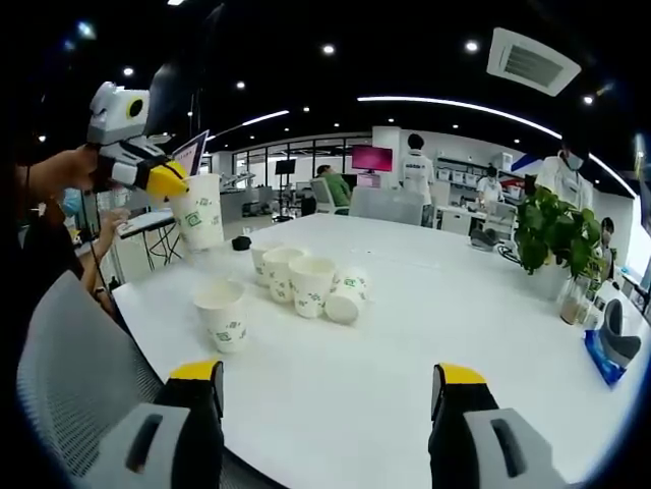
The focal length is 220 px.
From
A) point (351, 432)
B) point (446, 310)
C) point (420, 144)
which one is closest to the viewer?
point (351, 432)

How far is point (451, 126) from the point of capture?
3.580 m

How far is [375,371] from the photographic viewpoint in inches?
9.53

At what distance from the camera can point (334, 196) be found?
7.379ft

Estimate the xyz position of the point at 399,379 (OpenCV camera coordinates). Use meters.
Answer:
(0.091, 0.144, 0.226)

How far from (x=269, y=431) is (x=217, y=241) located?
0.221 metres

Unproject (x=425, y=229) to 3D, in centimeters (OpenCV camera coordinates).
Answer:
(53.4, -17.3, 105.2)

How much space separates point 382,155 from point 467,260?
8.754ft

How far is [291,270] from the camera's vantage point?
12.64 inches

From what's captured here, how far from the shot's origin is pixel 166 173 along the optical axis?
0.168 m

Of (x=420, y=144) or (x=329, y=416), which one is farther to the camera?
(x=420, y=144)

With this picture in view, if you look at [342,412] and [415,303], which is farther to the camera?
[415,303]

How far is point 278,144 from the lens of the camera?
199.92 inches

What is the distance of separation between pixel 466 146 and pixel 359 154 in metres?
3.069

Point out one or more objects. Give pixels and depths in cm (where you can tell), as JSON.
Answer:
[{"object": "potted plant", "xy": [553, 233]}, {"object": "lone cup", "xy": [223, 314], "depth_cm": 22.8}, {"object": "grey mesh chair", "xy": [71, 377]}]

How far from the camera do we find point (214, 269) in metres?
0.522

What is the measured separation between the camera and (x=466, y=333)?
0.967 feet

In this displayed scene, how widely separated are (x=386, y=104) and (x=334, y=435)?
4.850m
